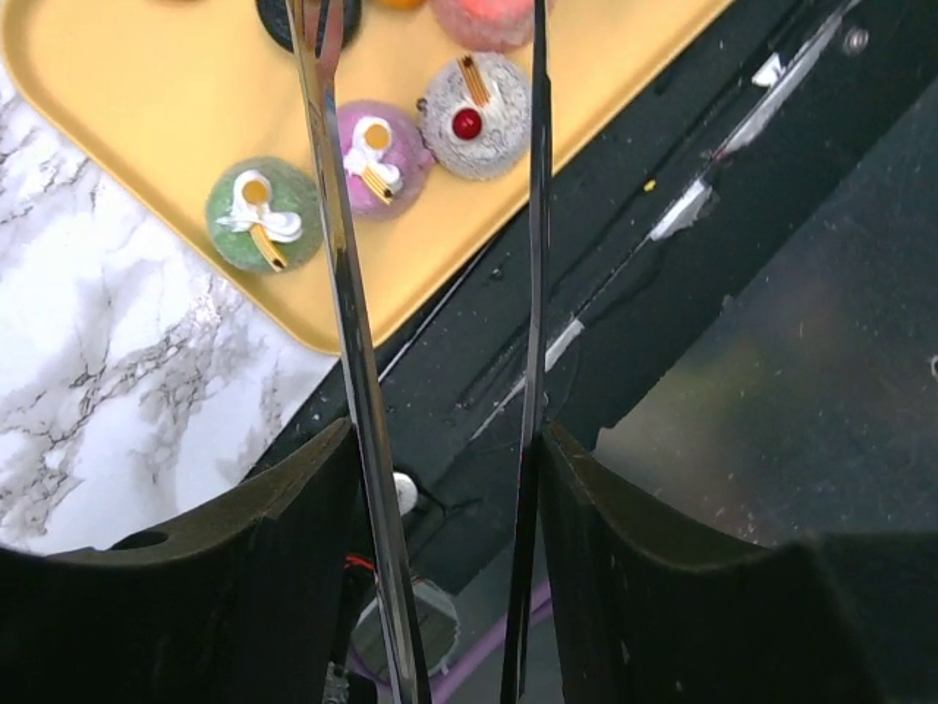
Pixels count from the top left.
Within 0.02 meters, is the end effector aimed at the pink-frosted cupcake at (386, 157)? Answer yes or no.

No.

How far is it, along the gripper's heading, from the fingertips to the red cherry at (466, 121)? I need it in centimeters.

15.4 centimeters.

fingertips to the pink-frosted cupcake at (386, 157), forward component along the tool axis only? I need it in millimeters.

151 millimeters.

